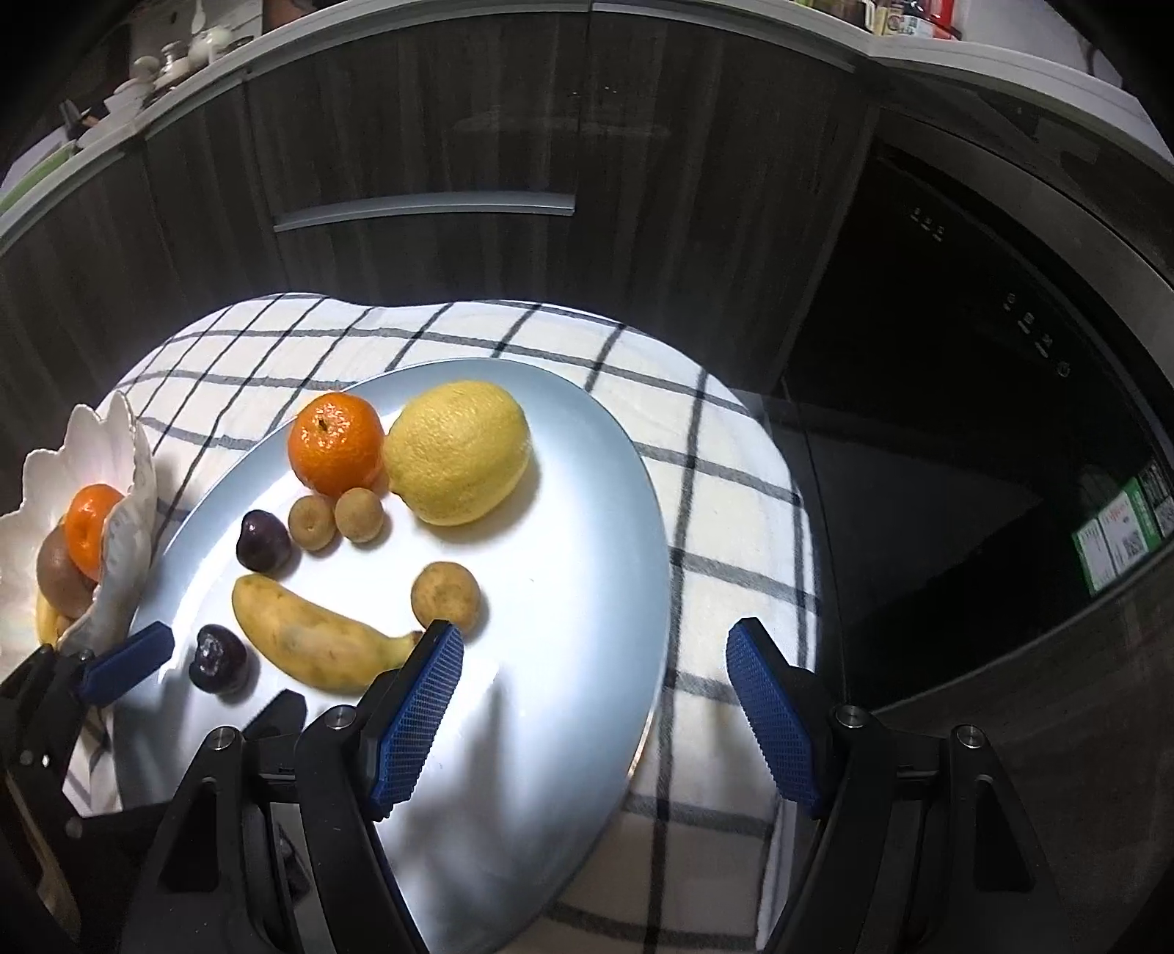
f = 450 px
Ignore everything else; how wide is the lemon, in mm? -> 58
What's the camera depth reading for the checked cloth, in mm? -> 123
What depth does the camera see the lemon at, in mm? -> 155
How far apart, point to point, are the checked cloth seen at (682, 869) and the tan round fruit seen at (360, 514), in mm? -> 188
